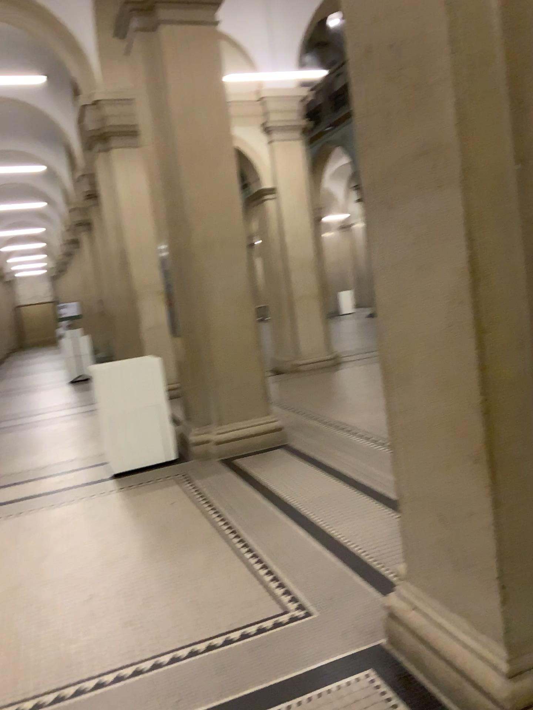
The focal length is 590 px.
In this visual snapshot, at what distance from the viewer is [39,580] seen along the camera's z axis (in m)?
3.43

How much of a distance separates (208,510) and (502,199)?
10.2 feet

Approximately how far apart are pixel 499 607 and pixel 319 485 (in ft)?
8.46

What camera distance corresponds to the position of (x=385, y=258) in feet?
6.90

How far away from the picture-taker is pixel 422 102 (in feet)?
5.87

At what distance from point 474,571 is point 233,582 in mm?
1538

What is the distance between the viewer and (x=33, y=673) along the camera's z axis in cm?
253

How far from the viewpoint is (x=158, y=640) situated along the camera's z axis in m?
2.67

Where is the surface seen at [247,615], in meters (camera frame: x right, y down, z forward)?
(-0.10, 1.23, 2.76)

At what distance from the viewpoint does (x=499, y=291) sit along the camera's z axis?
175 cm

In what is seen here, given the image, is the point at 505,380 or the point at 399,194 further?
the point at 399,194

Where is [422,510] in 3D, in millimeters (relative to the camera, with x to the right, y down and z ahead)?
(560, 571, 2139)

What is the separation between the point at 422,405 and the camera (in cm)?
203

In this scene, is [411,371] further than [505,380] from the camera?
Yes

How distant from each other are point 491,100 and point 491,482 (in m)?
1.14

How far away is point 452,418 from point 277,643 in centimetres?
132

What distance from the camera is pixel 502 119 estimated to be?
1.72 m

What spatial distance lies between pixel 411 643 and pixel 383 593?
1.93 feet

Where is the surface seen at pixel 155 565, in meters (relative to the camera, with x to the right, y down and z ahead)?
(-0.65, 1.23, 3.42)

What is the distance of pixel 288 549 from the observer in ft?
11.1
